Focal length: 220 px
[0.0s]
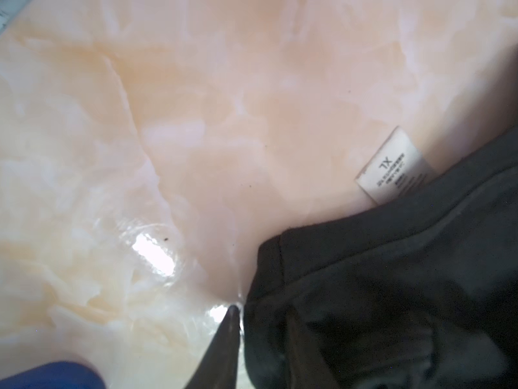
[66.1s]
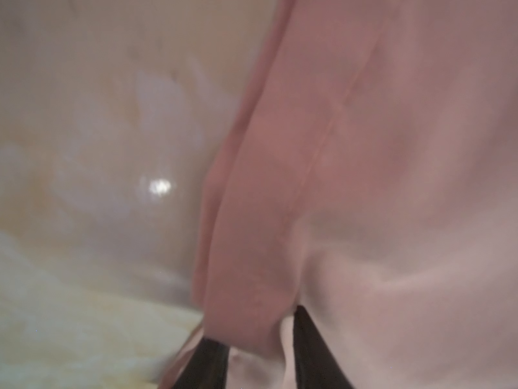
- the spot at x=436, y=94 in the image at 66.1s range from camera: 2 inches
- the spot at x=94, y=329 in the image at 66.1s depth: 4 inches
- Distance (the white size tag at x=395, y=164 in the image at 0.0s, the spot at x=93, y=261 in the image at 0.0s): 5 inches
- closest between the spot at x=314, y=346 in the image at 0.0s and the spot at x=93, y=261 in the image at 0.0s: The spot at x=314, y=346 in the image at 0.0s
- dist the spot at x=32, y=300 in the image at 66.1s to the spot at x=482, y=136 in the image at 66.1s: 6 inches
